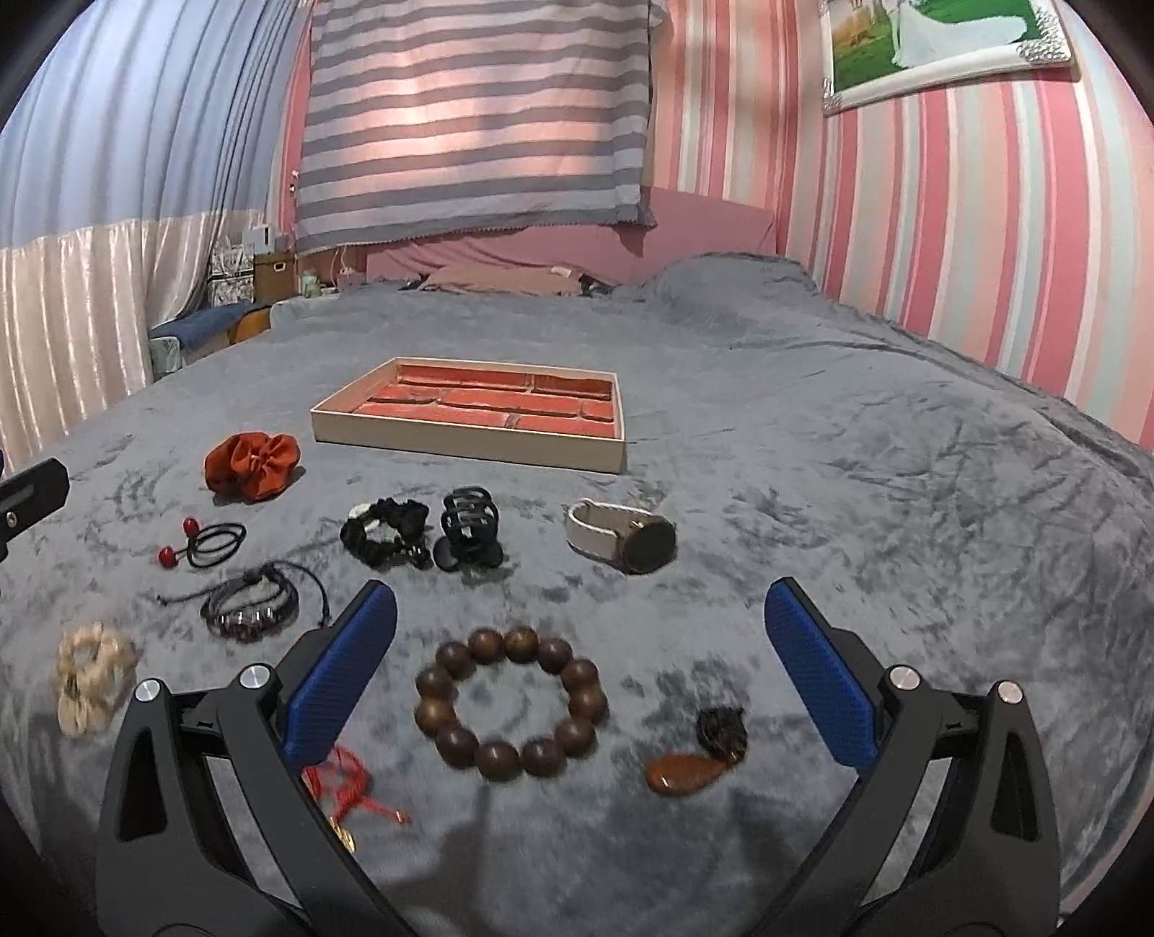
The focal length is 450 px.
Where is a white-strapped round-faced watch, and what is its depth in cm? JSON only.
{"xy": [631, 538], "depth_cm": 29.1}
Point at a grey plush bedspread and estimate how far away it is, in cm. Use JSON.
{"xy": [956, 518], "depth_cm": 31.8}
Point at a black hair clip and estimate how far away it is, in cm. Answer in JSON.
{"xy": [470, 515], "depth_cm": 26.9}
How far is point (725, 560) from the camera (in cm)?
31.5
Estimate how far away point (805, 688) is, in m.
0.081
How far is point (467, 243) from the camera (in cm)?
183.9
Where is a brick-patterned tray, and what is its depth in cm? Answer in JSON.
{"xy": [531, 414], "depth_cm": 54.1}
